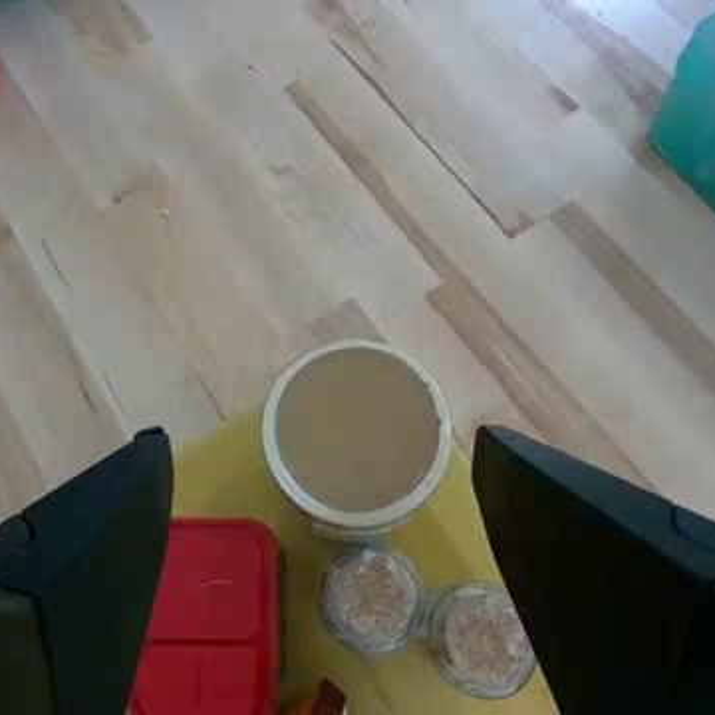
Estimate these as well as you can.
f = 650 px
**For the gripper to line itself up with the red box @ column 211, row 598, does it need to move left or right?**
Left.

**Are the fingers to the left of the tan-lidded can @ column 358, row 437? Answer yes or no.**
Yes.

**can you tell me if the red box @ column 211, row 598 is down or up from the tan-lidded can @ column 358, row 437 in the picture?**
Down.

